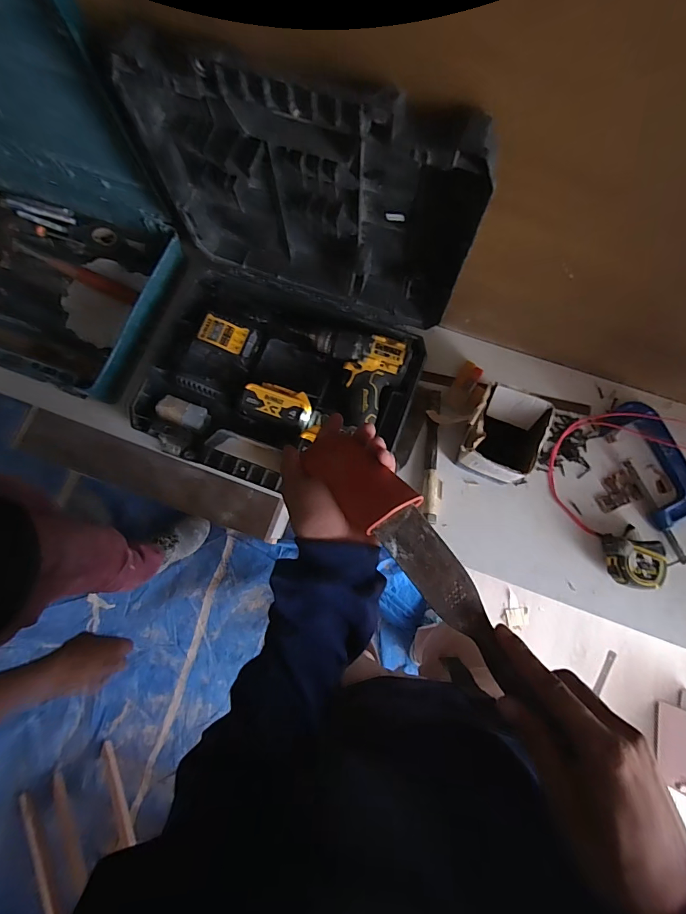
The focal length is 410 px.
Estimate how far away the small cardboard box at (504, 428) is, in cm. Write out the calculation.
Opposite edges: (522, 392), (488, 479)
True size ≈ 15.3 cm
Apparent size = √((522 - 488)² + (479 - 392)²) = 93 px
Distance from the camera = focal length · true size / apparent size = 410 · 15.3 / 93 = 67.5 cm
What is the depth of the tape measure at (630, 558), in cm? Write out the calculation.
Opposite edges: (604, 561), (667, 561)
True size ≈ 10.0 cm
Apparent size = 667 - 604 = 63 px
Distance from the camera = focal length · true size / apparent size = 410 · 10.0 / 63 = 65.1 cm
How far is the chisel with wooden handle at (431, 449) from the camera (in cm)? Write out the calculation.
Opposite edges: (432, 390), (431, 523)
True size ≈ 22.9 cm
Apparent size = √((432 - 431)² + (523 - 390)²) = 133 px
Distance from the camera = focal length · true size / apparent size = 410 · 22.9 / 133 = 70.6 cm
